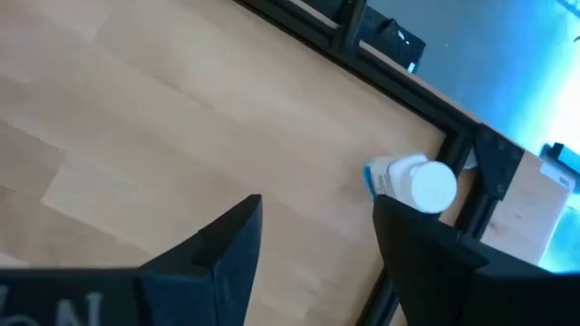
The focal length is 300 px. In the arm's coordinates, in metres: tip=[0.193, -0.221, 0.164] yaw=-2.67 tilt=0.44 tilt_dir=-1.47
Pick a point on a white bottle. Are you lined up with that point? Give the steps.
White bottle: pixel (410, 177)
Spot straight below the gripper: (270, 191)
Offset right in the image ≈ 0.099 m
Offset up in the image ≈ 0.014 m
Image right, in the arm's axes = (cos(yaw), sin(yaw)) = (cos(-2.67), sin(-2.67)) = (-0.891, -0.454)
Image up, in the arm's axes = (-sin(yaw), cos(yaw)) = (0.454, -0.891)
Move = offset right · image right + offset up · image up = 0.099 · (-0.891, -0.454) + 0.014 · (0.454, -0.891) = (-0.082, -0.057) m
Target = tip + move = (0.193, -0.221) + (-0.082, -0.057) = (0.111, -0.278) m
Distance to move = √((-0.082)² + (-0.057)²) = 0.100 m
Lined up (within 0.02 m)? 0.100 ≥ 0.02, so no
